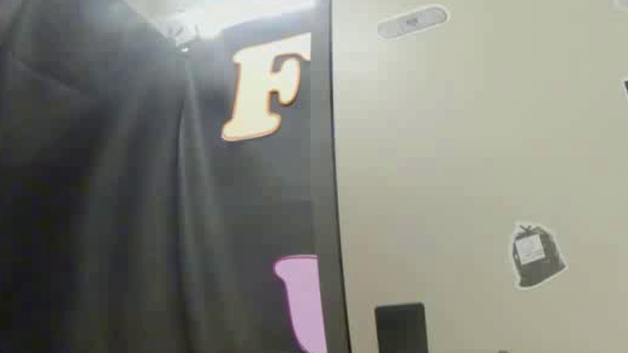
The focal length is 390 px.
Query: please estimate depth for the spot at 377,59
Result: 26.6cm.
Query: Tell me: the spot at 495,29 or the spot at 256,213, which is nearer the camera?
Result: The spot at 495,29.
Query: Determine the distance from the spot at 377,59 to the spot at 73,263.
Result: 67.6cm.
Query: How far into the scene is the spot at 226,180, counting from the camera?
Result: 91.5cm.
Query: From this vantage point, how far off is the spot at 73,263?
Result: 62.8cm.
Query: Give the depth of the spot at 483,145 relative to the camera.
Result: 23.9cm.
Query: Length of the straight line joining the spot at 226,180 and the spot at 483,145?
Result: 74.7cm.
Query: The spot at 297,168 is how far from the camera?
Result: 86.3cm.
